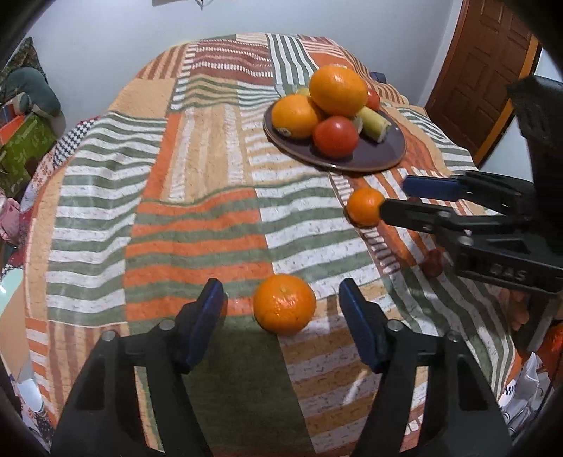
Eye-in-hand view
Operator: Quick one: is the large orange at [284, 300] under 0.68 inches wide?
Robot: Nope.
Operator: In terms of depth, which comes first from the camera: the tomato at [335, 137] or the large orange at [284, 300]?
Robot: Between the tomato at [335, 137] and the large orange at [284, 300], the lens is nearest to the large orange.
